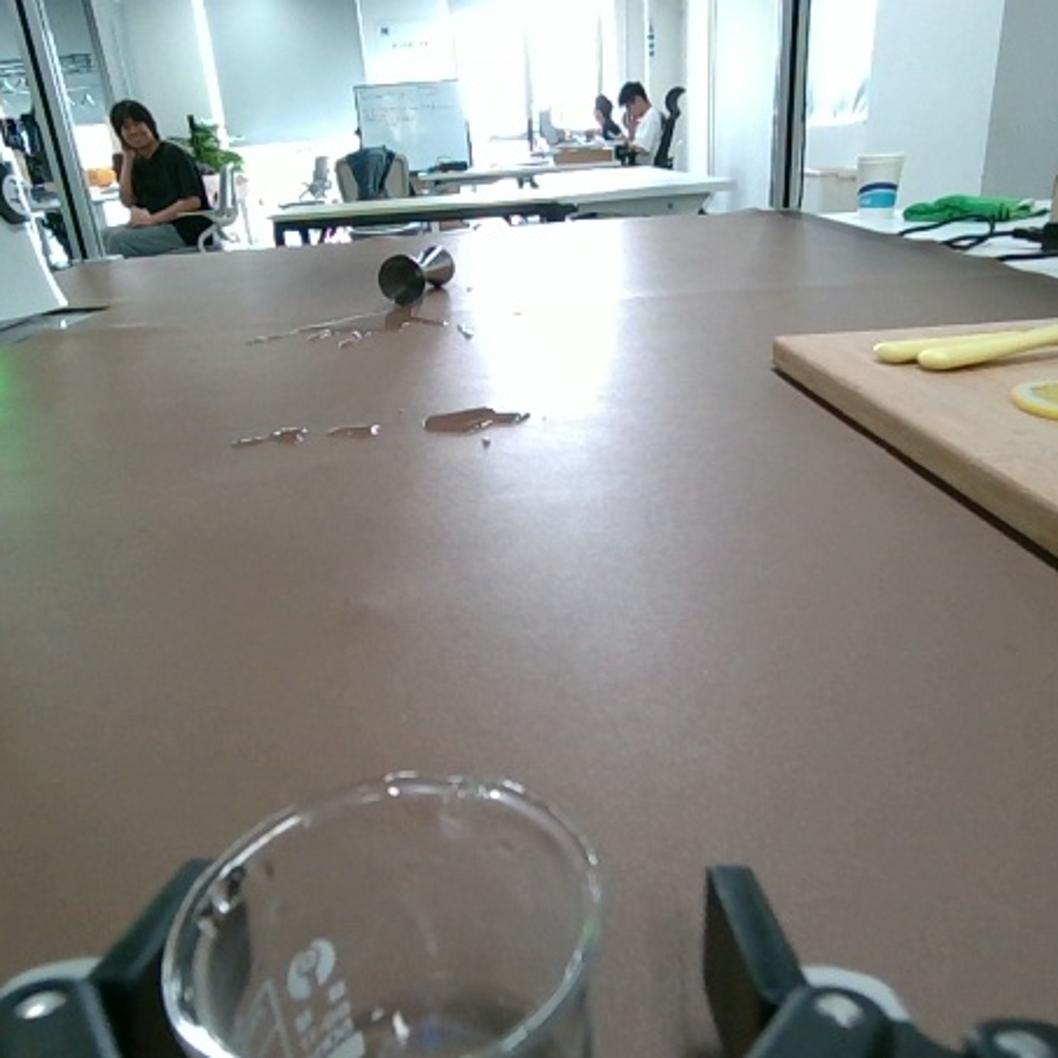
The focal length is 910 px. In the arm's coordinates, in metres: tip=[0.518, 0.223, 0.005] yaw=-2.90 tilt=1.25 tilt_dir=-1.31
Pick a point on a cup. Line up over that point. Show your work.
Cup: at (381, 954)
Where the gripper would land: (484, 949)
Error right in the picture ≈ -0.019 m
Error up in the picture ≈ -0.002 m
Picture right, in the arm's axes = (cos(yaw), sin(yaw)) = (cos(-2.90), sin(-2.90)) = (-0.971, -0.239)
Picture up, in the arm's axes = (-sin(yaw), cos(yaw)) = (0.239, -0.971)
Move = error right × picture right + error up × picture up = -0.019 × (-0.971, -0.239) + (-0.002) × (0.239, -0.971) = (0.018, 0.006) m
New position = tip + move = (0.518, 0.223) + (0.018, 0.006) = (0.536, 0.229) m
Distance to move = √(0.018² + 0.006²) = 0.019 m
Lined up already (within 0.02 m)? 0.019 < 0.02, so yes
